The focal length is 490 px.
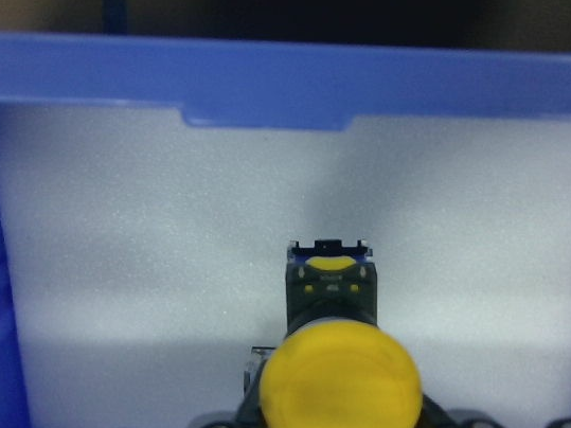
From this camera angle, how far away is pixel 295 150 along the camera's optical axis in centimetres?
19.6

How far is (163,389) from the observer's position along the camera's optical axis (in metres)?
0.223

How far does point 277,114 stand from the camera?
8.6cm

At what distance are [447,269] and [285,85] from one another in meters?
0.152

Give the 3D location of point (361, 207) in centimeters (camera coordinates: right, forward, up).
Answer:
(3.2, 20.3, 0.3)

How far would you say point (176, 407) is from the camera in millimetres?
226

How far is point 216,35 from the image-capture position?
212 millimetres

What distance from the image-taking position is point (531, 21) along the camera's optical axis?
214 millimetres

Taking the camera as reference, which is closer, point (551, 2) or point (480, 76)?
point (480, 76)

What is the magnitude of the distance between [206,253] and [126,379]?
7.0 centimetres

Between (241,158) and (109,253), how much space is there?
68 millimetres

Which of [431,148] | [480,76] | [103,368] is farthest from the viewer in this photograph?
[103,368]

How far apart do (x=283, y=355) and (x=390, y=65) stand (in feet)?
0.246

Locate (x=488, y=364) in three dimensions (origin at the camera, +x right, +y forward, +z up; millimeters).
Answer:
(93, 225, -69)

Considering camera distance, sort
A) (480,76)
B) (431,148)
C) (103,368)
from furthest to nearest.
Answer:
1. (103,368)
2. (431,148)
3. (480,76)

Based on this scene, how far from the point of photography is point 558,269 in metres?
0.213

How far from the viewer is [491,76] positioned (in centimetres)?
8.6

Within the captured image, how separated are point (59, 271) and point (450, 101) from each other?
178 mm

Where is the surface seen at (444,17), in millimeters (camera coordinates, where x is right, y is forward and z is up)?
(69, 213, 86)

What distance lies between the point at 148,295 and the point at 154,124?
7.2 centimetres

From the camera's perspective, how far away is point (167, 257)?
0.208 meters

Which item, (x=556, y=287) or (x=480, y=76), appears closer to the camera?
(x=480, y=76)
